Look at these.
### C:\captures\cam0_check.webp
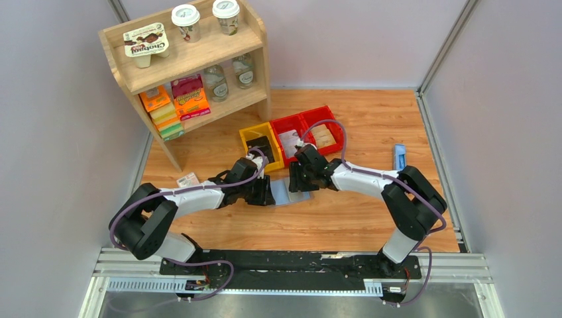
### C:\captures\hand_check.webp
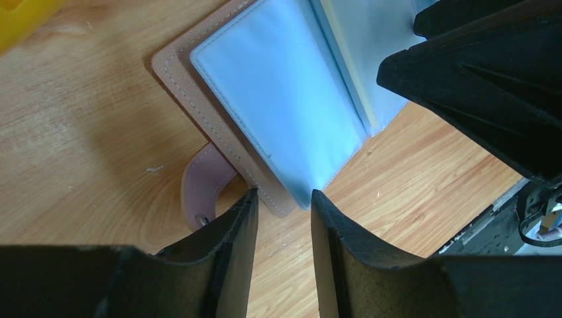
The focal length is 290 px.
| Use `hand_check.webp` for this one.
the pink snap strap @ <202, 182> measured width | 1.9 cm |
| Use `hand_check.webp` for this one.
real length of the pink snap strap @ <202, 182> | 3.3 cm |
